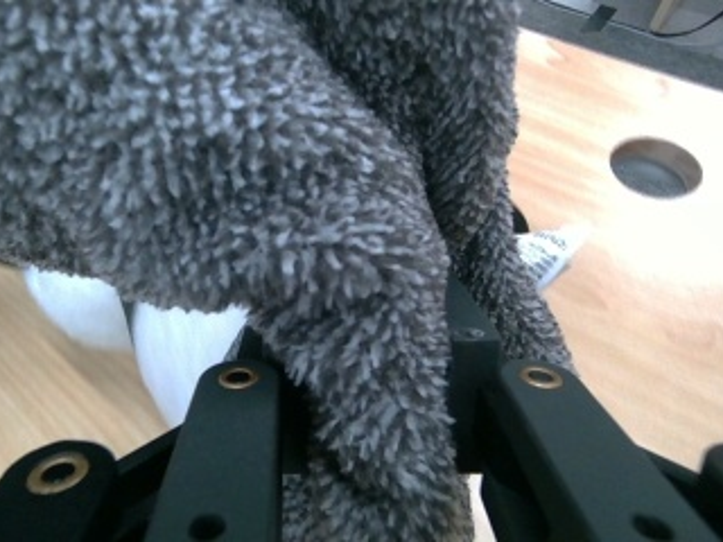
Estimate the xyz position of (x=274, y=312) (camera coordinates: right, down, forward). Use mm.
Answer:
(-13, 6, 70)

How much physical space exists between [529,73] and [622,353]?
0.693ft

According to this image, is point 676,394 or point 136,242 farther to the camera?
point 676,394

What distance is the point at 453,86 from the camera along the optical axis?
0.078 m

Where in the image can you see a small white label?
(554, 247)

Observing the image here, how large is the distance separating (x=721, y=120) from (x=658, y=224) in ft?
0.325

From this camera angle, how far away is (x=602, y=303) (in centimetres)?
26.3

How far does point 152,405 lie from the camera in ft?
0.788

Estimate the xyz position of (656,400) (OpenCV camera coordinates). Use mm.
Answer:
(135, 60, 236)

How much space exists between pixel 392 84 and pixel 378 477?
0.059 meters

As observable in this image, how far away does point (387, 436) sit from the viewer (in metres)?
0.069

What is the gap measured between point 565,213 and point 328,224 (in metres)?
0.260

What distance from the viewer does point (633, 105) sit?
0.337 m

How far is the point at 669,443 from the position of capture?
0.227 m

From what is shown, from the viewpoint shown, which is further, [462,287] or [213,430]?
[462,287]

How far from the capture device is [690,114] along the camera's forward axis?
33.0 centimetres

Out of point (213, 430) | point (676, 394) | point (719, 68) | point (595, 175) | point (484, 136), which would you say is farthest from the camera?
point (719, 68)

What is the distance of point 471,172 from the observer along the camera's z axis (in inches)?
3.38
